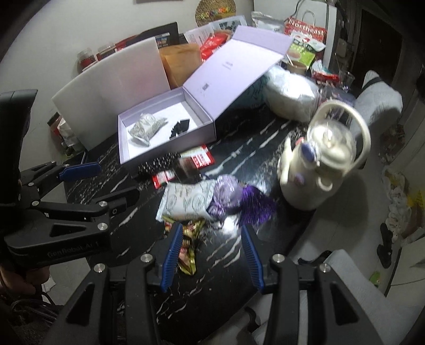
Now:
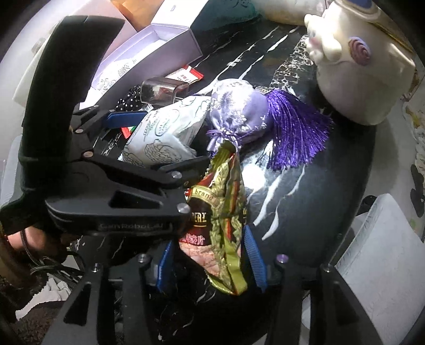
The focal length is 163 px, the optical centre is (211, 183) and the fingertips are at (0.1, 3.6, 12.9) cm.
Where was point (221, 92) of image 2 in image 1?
[221, 184]
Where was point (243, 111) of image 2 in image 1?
[229, 196]
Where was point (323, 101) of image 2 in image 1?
[280, 194]
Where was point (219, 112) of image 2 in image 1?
[218, 194]
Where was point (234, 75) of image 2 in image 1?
[233, 164]
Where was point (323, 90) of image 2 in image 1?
[280, 189]
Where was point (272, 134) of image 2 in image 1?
[242, 209]
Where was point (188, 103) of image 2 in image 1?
[204, 188]
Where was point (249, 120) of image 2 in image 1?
[231, 201]
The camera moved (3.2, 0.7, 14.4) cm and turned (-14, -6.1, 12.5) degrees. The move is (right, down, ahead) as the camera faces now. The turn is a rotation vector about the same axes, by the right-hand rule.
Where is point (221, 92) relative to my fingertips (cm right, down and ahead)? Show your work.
Same point in image 1: (221, 184)
Lens distortion: too large to triangulate
Depth ≈ 12.6 cm
Right of the camera ≈ 0.9 cm
Down from the camera ≈ -7.9 cm
Offset = (right, down, depth) - fingertips = (0.9, -7.9, 12.6) - (0.1, 3.6, 12.9) = (0.8, -11.5, -0.3) cm
Between the fingers? no
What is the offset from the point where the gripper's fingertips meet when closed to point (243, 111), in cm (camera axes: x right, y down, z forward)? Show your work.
Same point in image 1: (229, 196)
Lens distortion: too large to triangulate
Depth ≈ 12.1 cm
Right of the camera ≈ 2.6 cm
Down from the camera ≈ -5.8 cm
Offset = (right, down, depth) - fingertips = (2.6, -5.8, 12.1) - (0.1, 3.6, 12.9) = (2.5, -9.4, -0.8) cm
Between the fingers? no
